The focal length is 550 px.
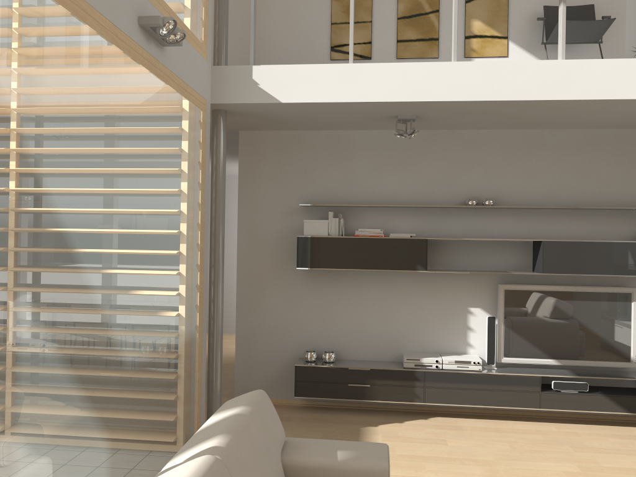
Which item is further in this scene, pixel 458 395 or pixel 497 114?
pixel 458 395

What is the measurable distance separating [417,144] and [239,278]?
2.18 m

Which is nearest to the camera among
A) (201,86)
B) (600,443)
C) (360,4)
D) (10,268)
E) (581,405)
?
(10,268)

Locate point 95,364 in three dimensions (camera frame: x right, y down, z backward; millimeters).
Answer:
(-1079, 611, -2678)

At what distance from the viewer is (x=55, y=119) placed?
7.58ft

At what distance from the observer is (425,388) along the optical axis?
5.00m

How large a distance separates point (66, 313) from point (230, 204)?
7052mm

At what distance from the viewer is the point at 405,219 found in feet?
17.4

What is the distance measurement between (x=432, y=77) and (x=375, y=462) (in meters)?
2.86

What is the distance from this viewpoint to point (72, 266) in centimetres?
246

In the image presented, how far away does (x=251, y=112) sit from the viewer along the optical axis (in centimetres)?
470

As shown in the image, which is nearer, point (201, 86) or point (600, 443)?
point (201, 86)

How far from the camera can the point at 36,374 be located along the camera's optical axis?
2.21m

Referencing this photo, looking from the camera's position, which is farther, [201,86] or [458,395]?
[458,395]

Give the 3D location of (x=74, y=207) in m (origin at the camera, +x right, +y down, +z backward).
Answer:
(-1.09, -0.14, -2.46)

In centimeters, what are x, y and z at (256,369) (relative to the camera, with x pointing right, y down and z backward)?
(-61, 130, -547)

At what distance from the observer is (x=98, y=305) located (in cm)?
269

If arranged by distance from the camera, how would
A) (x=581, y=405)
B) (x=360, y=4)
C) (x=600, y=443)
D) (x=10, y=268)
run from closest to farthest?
(x=10, y=268) < (x=600, y=443) < (x=581, y=405) < (x=360, y=4)

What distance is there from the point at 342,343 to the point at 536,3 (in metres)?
3.72

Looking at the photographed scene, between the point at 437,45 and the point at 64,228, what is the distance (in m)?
4.09

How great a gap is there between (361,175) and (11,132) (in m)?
3.68

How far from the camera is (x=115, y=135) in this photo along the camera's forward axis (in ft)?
9.29

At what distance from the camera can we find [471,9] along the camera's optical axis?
17.2 feet
